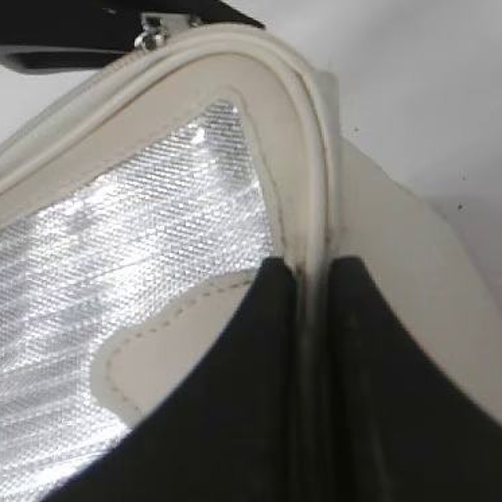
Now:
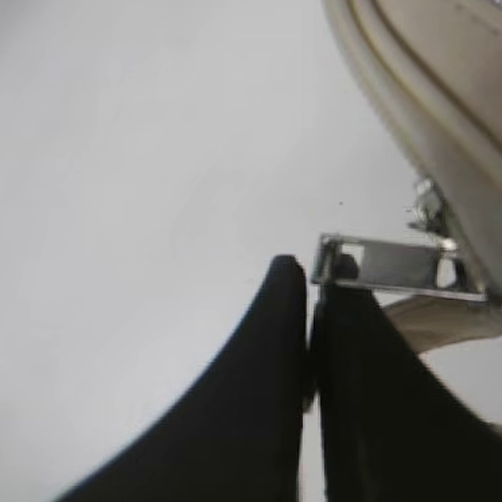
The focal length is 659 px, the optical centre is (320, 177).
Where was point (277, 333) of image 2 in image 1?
on the gripper
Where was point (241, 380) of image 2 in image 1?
on the gripper
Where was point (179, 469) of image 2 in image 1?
on the gripper
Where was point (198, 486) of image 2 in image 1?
on the gripper
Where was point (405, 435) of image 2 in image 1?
on the gripper
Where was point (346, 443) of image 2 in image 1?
on the gripper
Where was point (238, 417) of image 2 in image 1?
on the gripper
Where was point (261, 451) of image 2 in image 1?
on the gripper
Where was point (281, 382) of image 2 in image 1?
on the gripper
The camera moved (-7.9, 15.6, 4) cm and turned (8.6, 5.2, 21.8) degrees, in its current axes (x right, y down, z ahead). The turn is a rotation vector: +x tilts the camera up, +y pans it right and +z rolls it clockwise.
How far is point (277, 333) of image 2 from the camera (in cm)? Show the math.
Same point in image 1: it moves with the camera, so can't triangulate
Depth ~ 9.1 cm
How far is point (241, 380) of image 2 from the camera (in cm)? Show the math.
Same point in image 1: it moves with the camera, so can't triangulate
Depth ~ 8.0 cm
